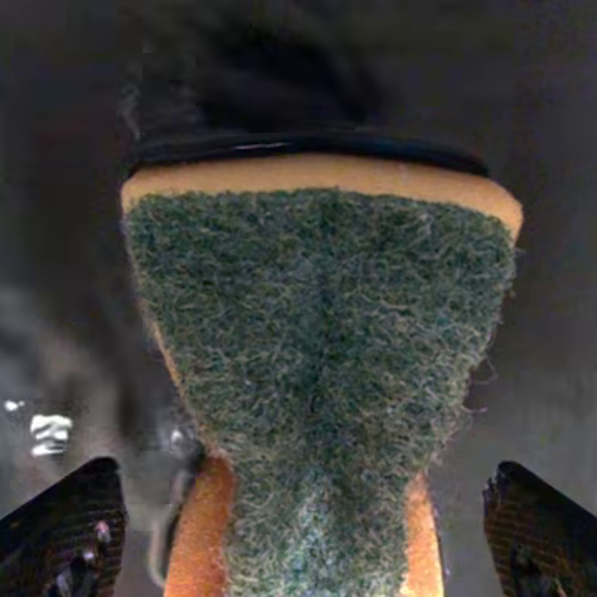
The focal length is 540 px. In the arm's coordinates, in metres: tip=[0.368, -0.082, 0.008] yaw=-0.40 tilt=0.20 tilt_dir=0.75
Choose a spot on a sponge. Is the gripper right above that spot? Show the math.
Sponge: pixel (319, 365)
Where the gripper would land: (300, 489)
Error right in the picture: about 0.003 m
Error up in the picture: about 0.024 m
Picture right, in the arm's axes = (cos(yaw), sin(yaw)) = (cos(-0.40), sin(-0.40)) = (0.921, -0.389)
Picture up, in the arm's axes = (-sin(yaw), cos(yaw)) = (0.389, 0.921)
Move = error right * picture right + error up * picture up = 0.003 * (0.921, -0.389) + 0.024 * (0.389, 0.921) = (0.012, 0.021) m
Target = tip + move = (0.368, -0.082) + (0.012, 0.021) = (0.380, -0.061) m
Length of the move = sqrt(0.012^2 + 0.021^2) = 0.024 m
Lined up (within 0.02 m)? 0.024 >= 0.02, so no
